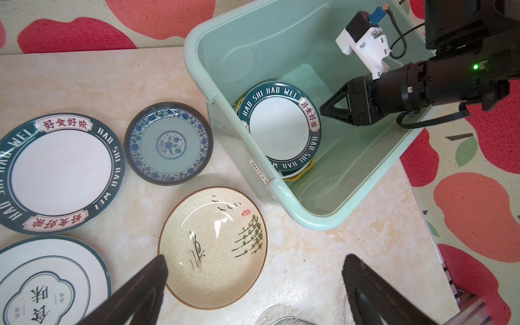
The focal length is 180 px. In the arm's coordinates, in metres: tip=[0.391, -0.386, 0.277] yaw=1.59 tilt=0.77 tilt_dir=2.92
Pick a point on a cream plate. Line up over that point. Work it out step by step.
Cream plate: at (214, 247)
Where the gripper would land: (222, 228)
Error right in the image ~ -0.013 m
Error up in the image ~ -0.030 m
Image right, in the arm's axes = (cos(yaw), sin(yaw)) = (cos(1.59), sin(1.59)) = (-0.019, 1.000)
Image up, in the arm's axes = (-sin(yaw), cos(yaw)) = (-1.000, -0.019)
Move = error right * image right + error up * image up = -0.013 * (-0.019, 1.000) + (-0.030) * (-1.000, -0.019) = (0.030, -0.012) m
Goal = tip + move = (0.391, -0.386) + (0.030, -0.012) = (0.421, -0.398) m
Distance to move = sqrt(0.030**2 + (-0.012)**2) = 0.032 m
Lined up to begin with (within 0.02 m)? 0.032 >= 0.02, so no
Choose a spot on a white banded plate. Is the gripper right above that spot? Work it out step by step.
White banded plate: at (42, 281)
Where the gripper would land: (222, 228)
Error right in the image ~ -0.254 m
Error up in the image ~ -0.064 m
Image right, in the arm's axes = (cos(yaw), sin(yaw)) = (cos(1.59), sin(1.59)) = (-0.019, 1.000)
Image up, in the arm's axes = (-sin(yaw), cos(yaw)) = (-1.000, -0.019)
Move = error right * image right + error up * image up = -0.254 * (-0.019, 1.000) + (-0.064) * (-1.000, -0.019) = (0.069, -0.253) m
Goal = tip + move = (0.391, -0.386) + (0.069, -0.253) = (0.460, -0.639) m
Distance to move = sqrt(0.069**2 + (-0.253)**2) = 0.262 m
Lined up (within 0.02 m)? 0.262 >= 0.02, so no
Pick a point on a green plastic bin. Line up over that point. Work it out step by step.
Green plastic bin: at (309, 222)
Where the gripper would land: (222, 228)
Error right in the image ~ 0.073 m
Error up in the image ~ 0.016 m
Image right, in the arm's axes = (cos(yaw), sin(yaw)) = (cos(1.59), sin(1.59)) = (-0.019, 1.000)
Image up, in the arm's axes = (-sin(yaw), cos(yaw)) = (-1.000, -0.019)
Move = error right * image right + error up * image up = 0.073 * (-0.019, 1.000) + 0.016 * (-1.000, -0.019) = (-0.017, 0.073) m
Goal = tip + move = (0.391, -0.386) + (-0.017, 0.073) = (0.374, -0.313) m
Distance to move = sqrt((-0.017)**2 + 0.073**2) = 0.075 m
Lined up to begin with (within 0.02 m)? 0.075 >= 0.02, so no
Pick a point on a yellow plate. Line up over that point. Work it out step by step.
Yellow plate: at (298, 175)
Where the gripper would land: (222, 228)
Error right in the image ~ 0.146 m
Error up in the image ~ 0.093 m
Image right, in the arm's axes = (cos(yaw), sin(yaw)) = (cos(1.59), sin(1.59)) = (-0.019, 1.000)
Image up, in the arm's axes = (-sin(yaw), cos(yaw)) = (-1.000, -0.019)
Move = error right * image right + error up * image up = 0.146 * (-0.019, 1.000) + 0.093 * (-1.000, -0.019) = (-0.096, 0.144) m
Goal = tip + move = (0.391, -0.386) + (-0.096, 0.144) = (0.295, -0.242) m
Distance to move = sqrt((-0.096)**2 + 0.144**2) = 0.173 m
Lined up to begin with (within 0.02 m)? 0.173 >= 0.02, so no
